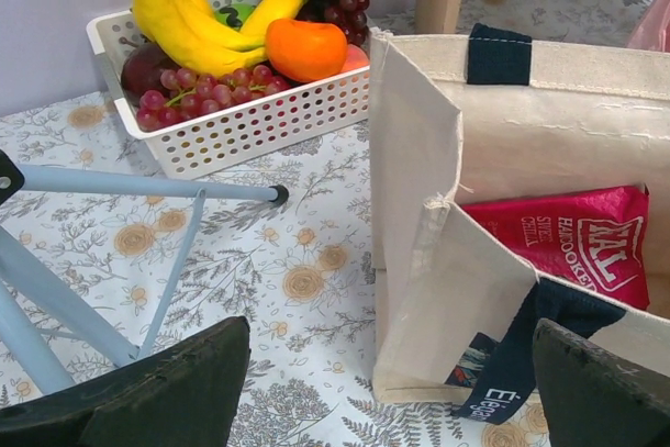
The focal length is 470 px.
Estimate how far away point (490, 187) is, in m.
0.378
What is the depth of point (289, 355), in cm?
43.0
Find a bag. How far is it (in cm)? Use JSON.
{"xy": [574, 118], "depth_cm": 30.0}
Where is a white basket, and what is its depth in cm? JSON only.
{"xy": [225, 137], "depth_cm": 49.6}
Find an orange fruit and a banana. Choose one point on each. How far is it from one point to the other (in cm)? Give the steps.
Orange fruit: pixel (305, 44), depth ~ 47.6 cm
Banana: pixel (225, 37), depth ~ 49.5 cm
Offset in the image plane ~ 9.0 cm
Depth offset = 49.5 - 47.6 = 1.9 cm
Distance = sqrt(offset in the image plane**2 + depth offset**2) = sqrt(9.0**2 + 1.9**2) = 9.2 cm
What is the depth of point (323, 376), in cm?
42.3
